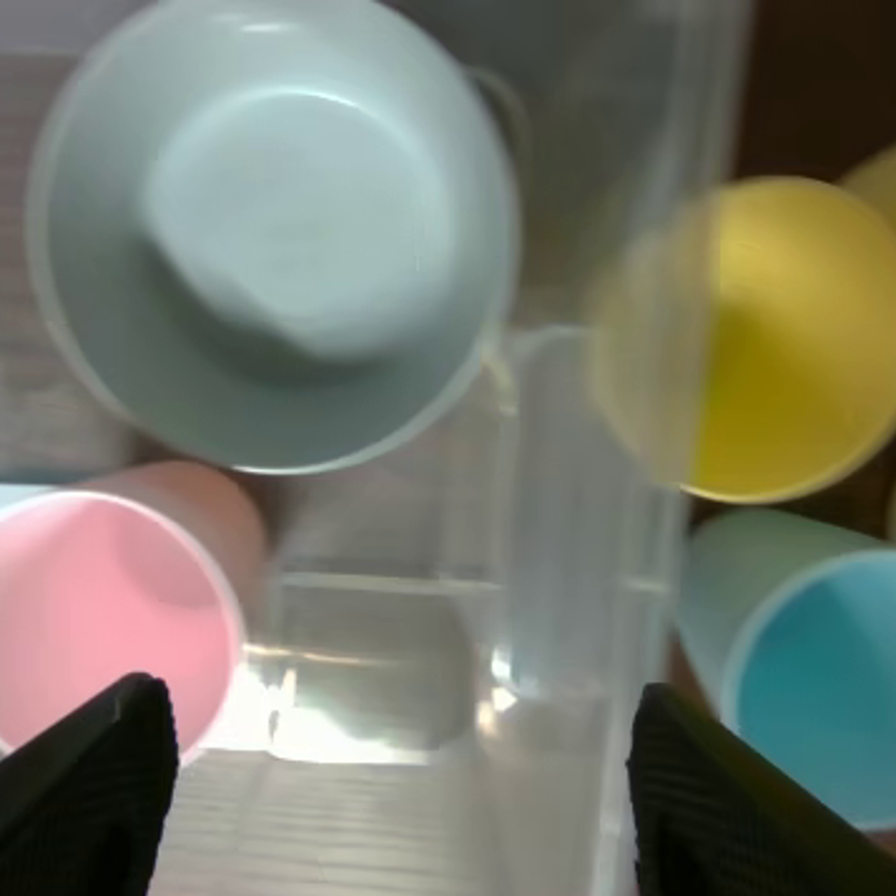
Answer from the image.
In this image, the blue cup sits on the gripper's right.
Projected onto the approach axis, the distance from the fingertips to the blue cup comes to 13.7 cm.
